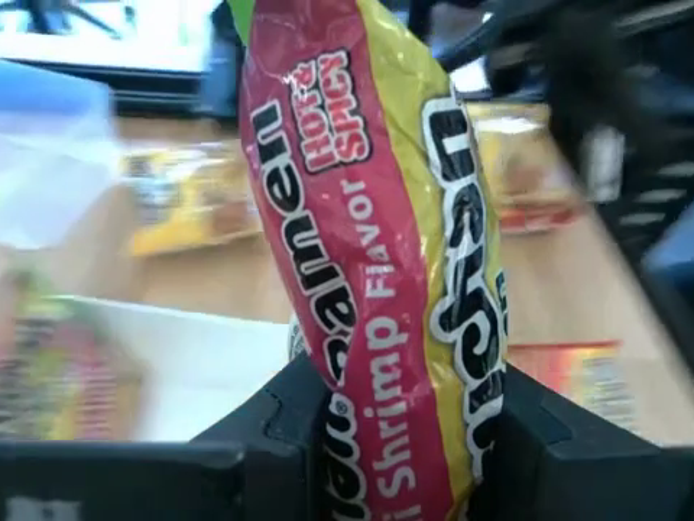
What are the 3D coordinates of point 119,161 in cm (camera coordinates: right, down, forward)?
(-22.4, -9.8, 45.8)

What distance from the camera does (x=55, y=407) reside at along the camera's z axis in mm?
220

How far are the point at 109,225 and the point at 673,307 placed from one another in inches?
19.57

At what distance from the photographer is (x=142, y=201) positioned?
375 mm

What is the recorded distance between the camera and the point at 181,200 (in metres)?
0.379

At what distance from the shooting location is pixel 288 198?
7.1 cm

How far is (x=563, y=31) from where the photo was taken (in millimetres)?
227

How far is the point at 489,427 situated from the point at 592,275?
0.413 meters

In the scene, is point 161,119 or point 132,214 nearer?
point 132,214

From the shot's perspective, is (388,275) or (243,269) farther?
(243,269)

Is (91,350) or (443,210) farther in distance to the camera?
(91,350)

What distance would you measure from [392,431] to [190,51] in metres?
0.608

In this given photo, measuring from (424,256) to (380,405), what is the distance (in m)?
0.022

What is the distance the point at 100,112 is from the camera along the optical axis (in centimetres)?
39.4

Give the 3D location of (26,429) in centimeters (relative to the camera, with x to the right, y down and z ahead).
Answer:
(-14.3, 7.5, 20.5)

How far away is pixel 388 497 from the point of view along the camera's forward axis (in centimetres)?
6.9

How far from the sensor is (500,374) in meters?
0.073
